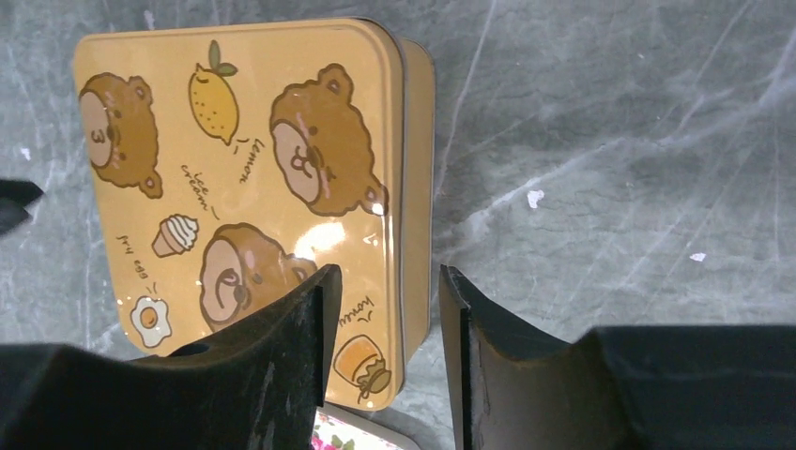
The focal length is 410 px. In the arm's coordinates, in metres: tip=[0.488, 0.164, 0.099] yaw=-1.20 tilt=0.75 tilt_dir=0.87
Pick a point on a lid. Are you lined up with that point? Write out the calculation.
Lid: pixel (244, 116)
Where the gripper would land if lowered vertically: (458, 225)
Error right in the picture ≈ -0.076 m
Error up in the picture ≈ 0.058 m
Picture right, in the arm's axes = (cos(yaw), sin(yaw)) = (cos(-1.20), sin(-1.20)) = (0.362, -0.932)
Picture up, in the arm's axes = (-sin(yaw), cos(yaw)) = (0.932, 0.362)
Move = error right * picture right + error up * picture up = -0.076 * (0.362, -0.932) + 0.058 * (0.932, 0.362) = (0.027, 0.092) m
New position = tip + move = (0.488, 0.164) + (0.027, 0.092) = (0.515, 0.256) m
Distance to move = sqrt(0.027^2 + 0.092^2) = 0.096 m
Lined up (within 0.02 m)? 0.096 >= 0.02, so no
